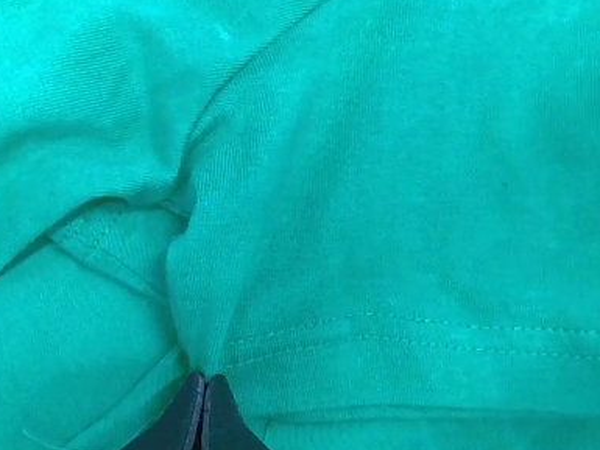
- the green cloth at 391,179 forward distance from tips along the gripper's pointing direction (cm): 4.7
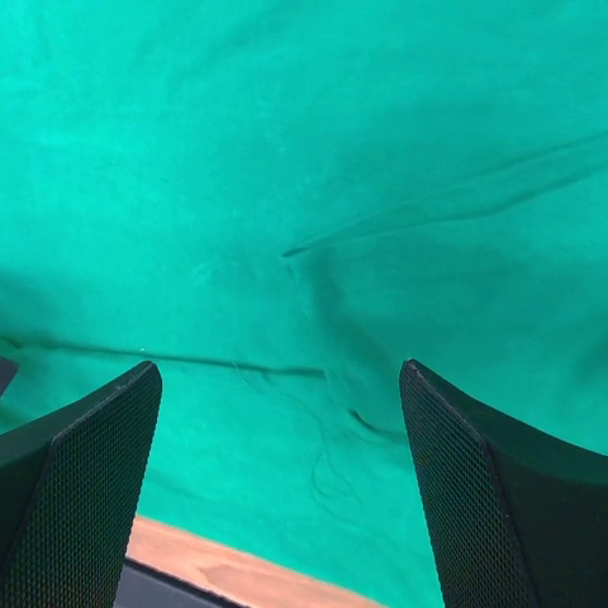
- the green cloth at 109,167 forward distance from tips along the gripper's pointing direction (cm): 11.4
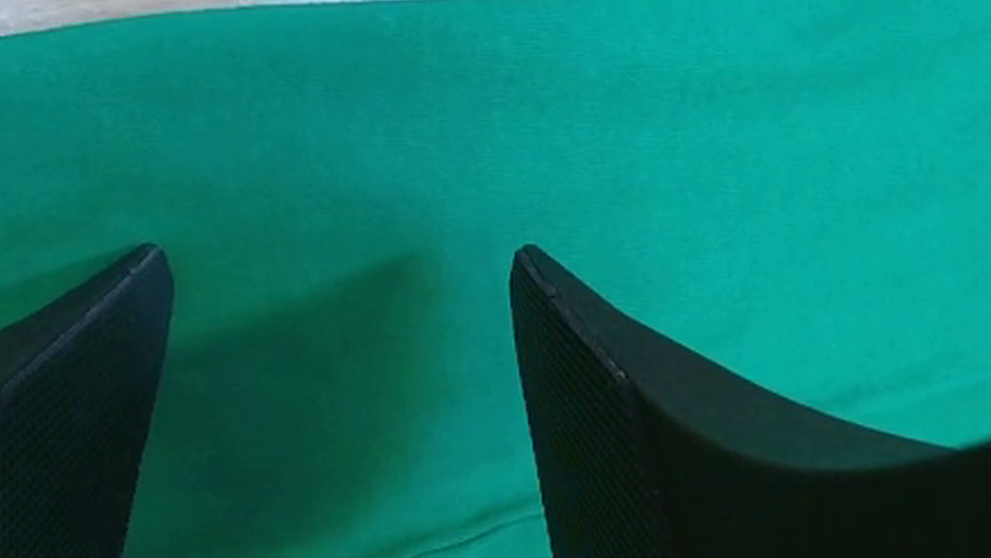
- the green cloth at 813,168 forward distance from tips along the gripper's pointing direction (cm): 4.2
